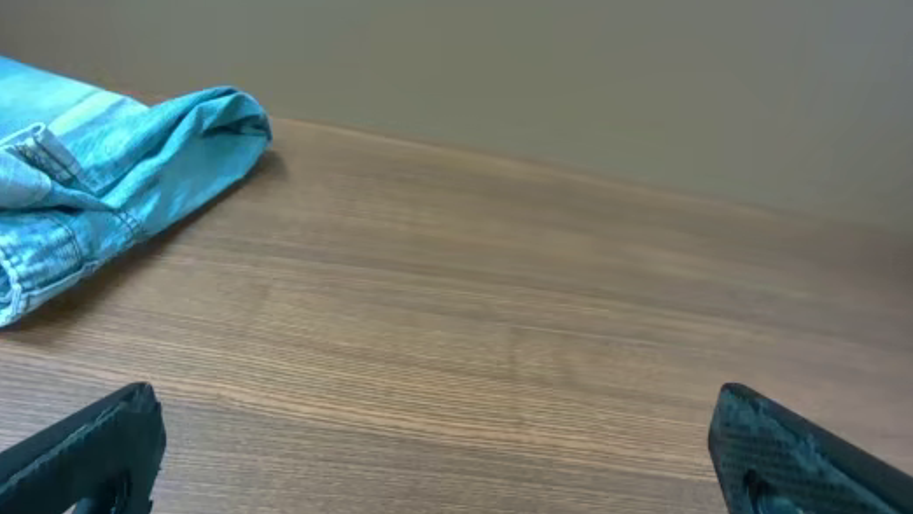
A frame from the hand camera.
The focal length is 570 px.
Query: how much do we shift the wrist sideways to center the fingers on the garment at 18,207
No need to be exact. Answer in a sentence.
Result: Centering the tool tip on the garment at 18,207 calls for a sideways translation of 22 centimetres left.
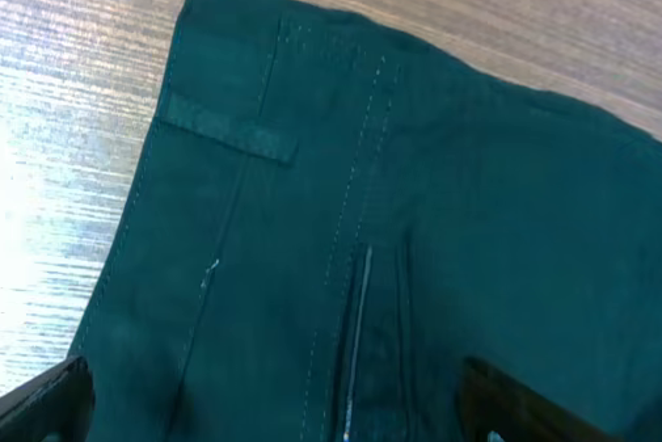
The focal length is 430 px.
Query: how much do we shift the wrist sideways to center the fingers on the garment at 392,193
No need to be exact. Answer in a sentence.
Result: Centering the tool tip on the garment at 392,193 calls for a sideways translation of 5 centimetres right.
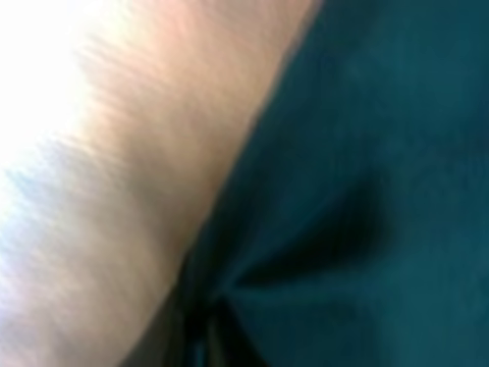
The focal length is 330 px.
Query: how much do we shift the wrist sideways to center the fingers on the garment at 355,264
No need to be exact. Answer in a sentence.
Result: Centering the tool tip on the garment at 355,264 calls for a sideways translation of 6 centimetres right.
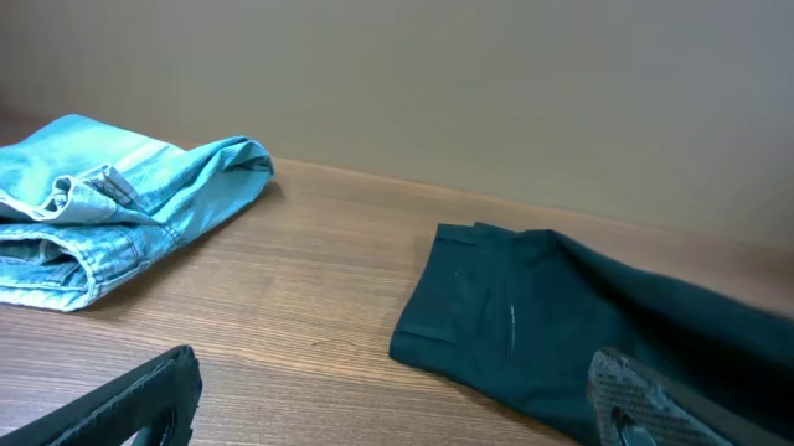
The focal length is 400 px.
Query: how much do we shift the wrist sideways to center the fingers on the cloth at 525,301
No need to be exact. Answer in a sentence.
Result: Centering the tool tip on the cloth at 525,301 calls for a sideways translation of 13 centimetres right.
